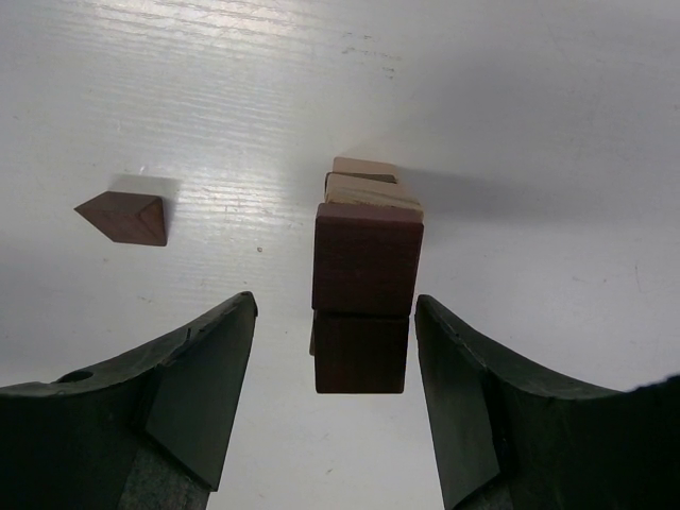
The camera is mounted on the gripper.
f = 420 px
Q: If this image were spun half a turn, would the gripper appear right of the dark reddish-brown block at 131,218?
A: no
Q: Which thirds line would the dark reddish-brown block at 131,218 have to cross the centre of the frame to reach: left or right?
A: right
